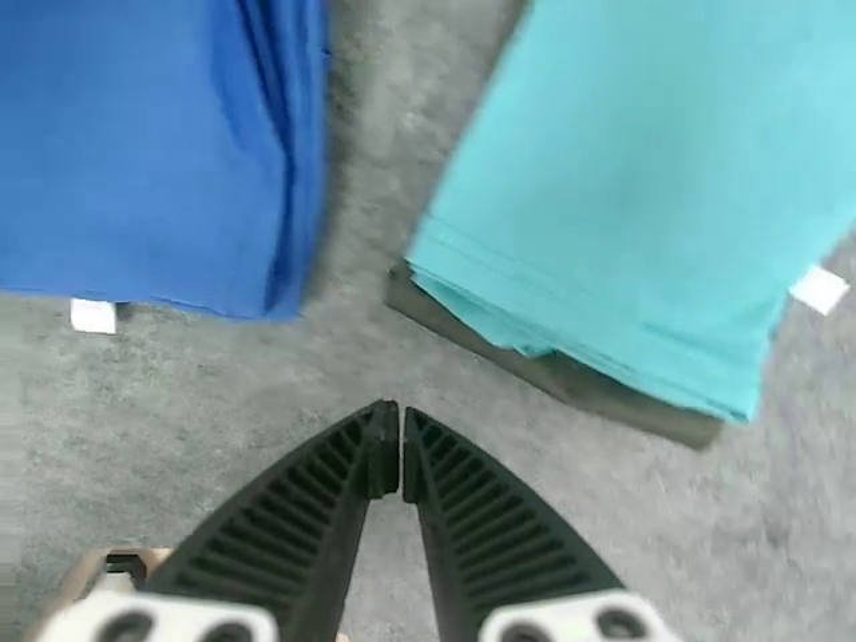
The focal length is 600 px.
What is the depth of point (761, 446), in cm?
30.8
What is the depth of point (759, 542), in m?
0.32
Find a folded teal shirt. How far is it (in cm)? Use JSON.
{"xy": [642, 201], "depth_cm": 21.9}
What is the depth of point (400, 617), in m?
0.29
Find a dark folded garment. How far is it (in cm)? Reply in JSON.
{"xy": [642, 419], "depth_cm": 25.5}
